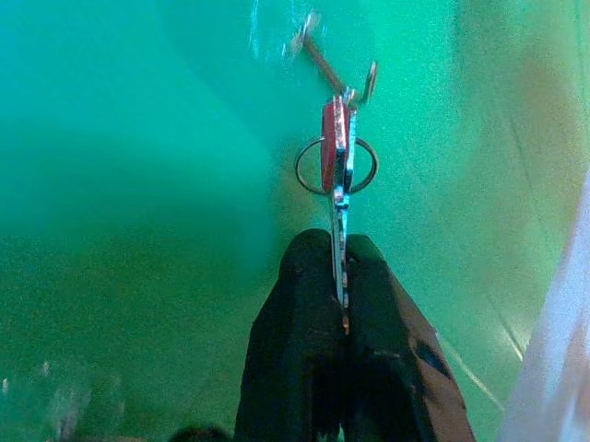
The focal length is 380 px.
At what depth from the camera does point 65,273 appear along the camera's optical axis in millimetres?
75

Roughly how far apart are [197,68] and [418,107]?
7.9 centimetres

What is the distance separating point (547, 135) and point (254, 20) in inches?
7.34

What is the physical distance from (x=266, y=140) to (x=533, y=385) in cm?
27.8

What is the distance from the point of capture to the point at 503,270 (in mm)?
194

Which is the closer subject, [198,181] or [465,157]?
[198,181]

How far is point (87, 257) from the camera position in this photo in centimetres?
7.7

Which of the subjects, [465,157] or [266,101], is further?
[465,157]

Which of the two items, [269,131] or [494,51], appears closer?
[269,131]

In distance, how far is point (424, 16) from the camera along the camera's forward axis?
0.123m

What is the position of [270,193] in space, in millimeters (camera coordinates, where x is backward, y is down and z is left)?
(-101, -8, 7)

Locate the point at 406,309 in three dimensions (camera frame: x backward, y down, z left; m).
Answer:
(-0.067, 0.015, -0.020)

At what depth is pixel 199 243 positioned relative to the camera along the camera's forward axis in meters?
0.090

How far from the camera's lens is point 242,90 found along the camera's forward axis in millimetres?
90

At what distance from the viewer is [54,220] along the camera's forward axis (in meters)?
0.073

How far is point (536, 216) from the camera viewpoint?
0.213 m

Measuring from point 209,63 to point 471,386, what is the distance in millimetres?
195
